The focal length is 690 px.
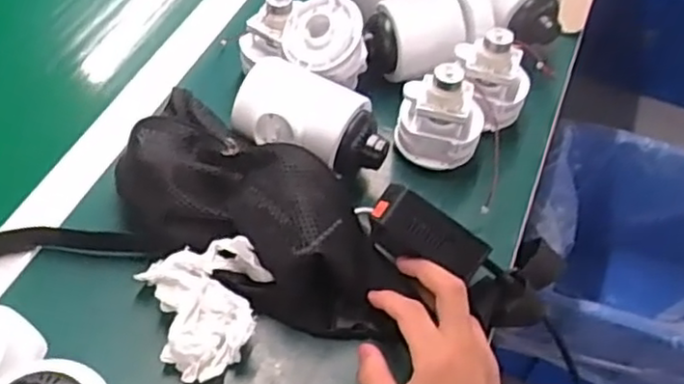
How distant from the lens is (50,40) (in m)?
0.706

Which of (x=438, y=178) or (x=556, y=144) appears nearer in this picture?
(x=438, y=178)

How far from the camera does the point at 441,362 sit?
1.389 ft

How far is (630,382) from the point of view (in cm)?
103.1

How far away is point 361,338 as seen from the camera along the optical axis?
0.486 meters

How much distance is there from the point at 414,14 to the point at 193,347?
34.6 cm

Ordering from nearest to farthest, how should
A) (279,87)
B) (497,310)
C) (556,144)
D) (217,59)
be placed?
(497,310), (279,87), (217,59), (556,144)

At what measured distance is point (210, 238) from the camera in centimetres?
48.8

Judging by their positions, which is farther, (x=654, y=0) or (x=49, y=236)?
(x=654, y=0)

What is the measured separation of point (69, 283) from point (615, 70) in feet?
4.188

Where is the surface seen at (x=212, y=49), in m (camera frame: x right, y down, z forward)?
(-0.126, -0.138, 0.664)

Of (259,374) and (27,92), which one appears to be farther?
(27,92)

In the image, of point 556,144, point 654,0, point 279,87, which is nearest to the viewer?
point 279,87

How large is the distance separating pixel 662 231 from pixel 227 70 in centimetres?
87.8

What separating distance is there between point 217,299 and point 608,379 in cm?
78.6

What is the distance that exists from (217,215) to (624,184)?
3.026 ft

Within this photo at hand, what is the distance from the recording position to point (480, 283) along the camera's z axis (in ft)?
1.611

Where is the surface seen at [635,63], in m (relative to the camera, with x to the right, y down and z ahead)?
(0.602, -0.264, 1.456)

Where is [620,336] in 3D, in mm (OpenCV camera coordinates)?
(378, 197, 950)

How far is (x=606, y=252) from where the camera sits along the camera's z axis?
1.264m

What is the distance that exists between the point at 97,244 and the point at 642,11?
4.164ft

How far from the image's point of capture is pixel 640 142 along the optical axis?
45.62 inches

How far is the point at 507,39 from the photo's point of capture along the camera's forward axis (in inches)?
22.13
